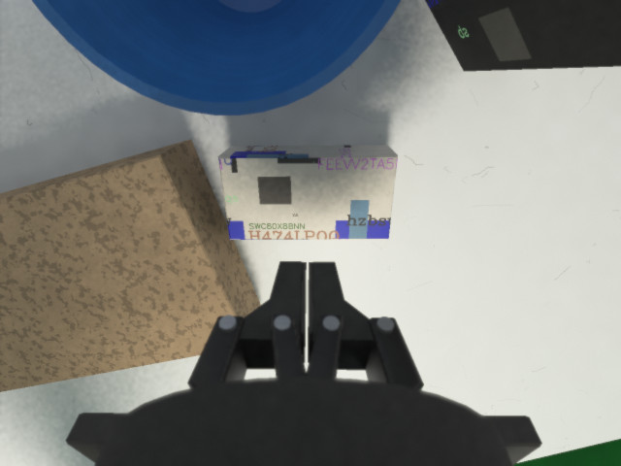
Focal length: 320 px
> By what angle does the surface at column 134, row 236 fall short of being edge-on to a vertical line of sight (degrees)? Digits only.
90
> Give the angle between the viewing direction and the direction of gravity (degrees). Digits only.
26
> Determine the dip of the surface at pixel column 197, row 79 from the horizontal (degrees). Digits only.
63
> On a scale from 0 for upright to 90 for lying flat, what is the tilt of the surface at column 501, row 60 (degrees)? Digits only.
0
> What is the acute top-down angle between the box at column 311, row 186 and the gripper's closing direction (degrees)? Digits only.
1
